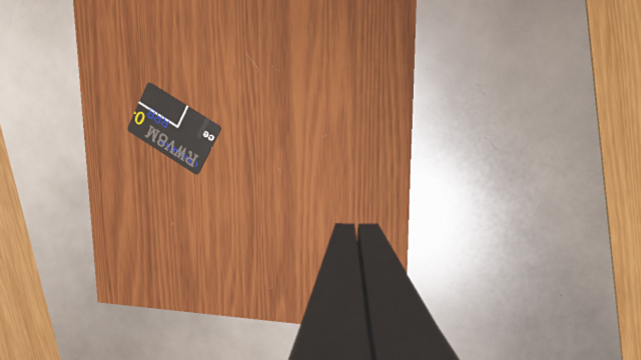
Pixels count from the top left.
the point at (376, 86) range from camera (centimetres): 36.4
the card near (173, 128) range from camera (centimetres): 41.0
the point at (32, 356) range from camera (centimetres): 166.2
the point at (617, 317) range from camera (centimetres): 35.1
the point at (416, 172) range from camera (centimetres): 36.8
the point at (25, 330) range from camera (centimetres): 165.0
